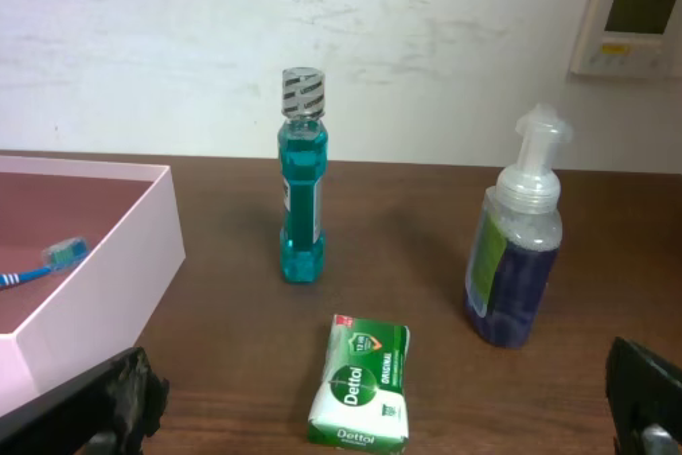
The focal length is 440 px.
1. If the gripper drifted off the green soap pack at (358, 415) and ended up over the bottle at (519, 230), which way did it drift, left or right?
right
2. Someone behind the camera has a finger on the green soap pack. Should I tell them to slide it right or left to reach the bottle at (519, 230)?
right
